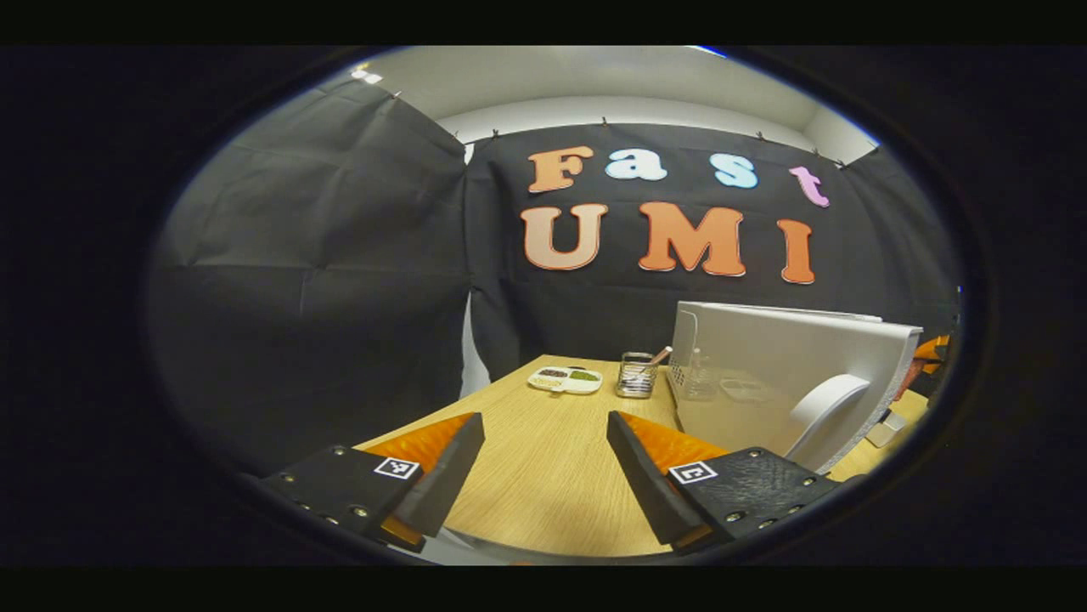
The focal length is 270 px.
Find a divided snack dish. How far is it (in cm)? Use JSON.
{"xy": [565, 380], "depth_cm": 66.8}
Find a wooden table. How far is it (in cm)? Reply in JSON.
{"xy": [543, 501], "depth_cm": 23.9}
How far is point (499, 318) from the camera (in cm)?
114.4
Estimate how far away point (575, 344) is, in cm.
101.0
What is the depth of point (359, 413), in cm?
65.9
